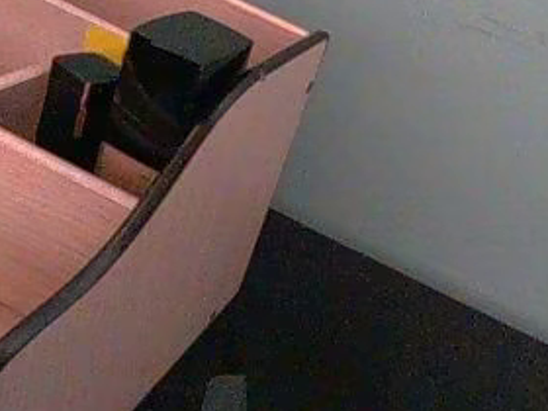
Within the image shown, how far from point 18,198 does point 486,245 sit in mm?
266

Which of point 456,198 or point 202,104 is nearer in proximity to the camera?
point 202,104

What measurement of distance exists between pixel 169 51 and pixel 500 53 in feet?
0.692

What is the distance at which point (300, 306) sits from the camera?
1.271 feet

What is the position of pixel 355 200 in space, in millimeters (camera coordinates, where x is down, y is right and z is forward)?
(-3, 48, 445)

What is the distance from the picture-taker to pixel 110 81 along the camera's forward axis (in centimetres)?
25.6

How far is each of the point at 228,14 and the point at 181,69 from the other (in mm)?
96

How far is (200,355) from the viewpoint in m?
0.341

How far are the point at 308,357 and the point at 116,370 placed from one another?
0.379 ft

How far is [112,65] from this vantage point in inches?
10.37

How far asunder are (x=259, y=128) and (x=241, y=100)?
32mm

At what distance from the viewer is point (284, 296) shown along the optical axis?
39.1 cm

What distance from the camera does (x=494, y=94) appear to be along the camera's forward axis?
38.8 cm

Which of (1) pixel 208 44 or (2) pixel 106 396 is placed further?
(2) pixel 106 396

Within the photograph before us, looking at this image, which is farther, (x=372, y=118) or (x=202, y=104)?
(x=372, y=118)

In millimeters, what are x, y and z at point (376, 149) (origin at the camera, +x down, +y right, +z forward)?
(-31, 58, 427)

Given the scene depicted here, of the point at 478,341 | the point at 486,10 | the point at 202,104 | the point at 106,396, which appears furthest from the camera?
the point at 478,341

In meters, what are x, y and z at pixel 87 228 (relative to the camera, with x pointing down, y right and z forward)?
(0.006, -0.055, 0.241)

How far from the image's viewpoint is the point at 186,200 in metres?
0.246

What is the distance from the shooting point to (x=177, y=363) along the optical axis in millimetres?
335

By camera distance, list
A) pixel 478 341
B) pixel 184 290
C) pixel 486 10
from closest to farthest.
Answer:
pixel 184 290, pixel 486 10, pixel 478 341

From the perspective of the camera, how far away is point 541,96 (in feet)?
1.243

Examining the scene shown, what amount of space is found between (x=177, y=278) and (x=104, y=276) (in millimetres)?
64
